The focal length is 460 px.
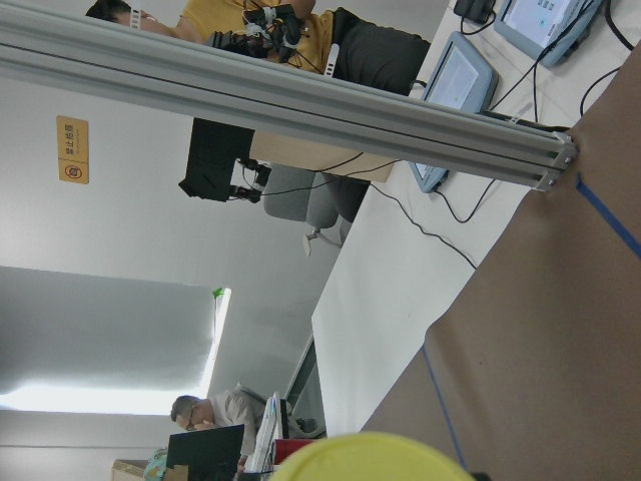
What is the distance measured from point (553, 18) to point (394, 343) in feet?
2.502

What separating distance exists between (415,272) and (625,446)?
2.174ft

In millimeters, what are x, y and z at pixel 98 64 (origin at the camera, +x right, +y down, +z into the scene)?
(-198, -155, 411)

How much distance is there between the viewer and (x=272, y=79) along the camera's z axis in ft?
1.430

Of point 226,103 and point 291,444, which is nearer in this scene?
point 226,103

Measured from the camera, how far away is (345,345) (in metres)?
1.451

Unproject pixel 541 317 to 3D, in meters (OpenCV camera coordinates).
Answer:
(0.271, 0.096, 0.571)

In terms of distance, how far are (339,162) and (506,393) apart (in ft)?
2.612

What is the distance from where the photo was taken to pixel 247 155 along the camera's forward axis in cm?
121.3

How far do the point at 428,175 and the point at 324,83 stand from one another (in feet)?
2.079

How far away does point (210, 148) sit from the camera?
118.4 cm

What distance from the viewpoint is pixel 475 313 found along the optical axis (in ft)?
2.276

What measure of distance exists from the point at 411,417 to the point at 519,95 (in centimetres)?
60.5

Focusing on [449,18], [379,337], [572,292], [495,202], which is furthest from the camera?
[379,337]

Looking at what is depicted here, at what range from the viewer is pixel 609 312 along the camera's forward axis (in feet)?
1.584

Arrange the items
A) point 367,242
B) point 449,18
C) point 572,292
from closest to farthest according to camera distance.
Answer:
point 572,292 → point 449,18 → point 367,242

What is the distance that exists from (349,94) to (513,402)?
43.9 centimetres

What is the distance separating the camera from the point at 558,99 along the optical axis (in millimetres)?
731

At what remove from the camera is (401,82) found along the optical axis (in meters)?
1.292

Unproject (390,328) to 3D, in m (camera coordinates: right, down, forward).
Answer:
(0.174, 0.227, 1.179)

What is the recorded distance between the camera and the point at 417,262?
1094mm

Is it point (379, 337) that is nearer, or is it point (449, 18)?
point (449, 18)

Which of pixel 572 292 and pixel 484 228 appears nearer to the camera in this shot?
pixel 572 292
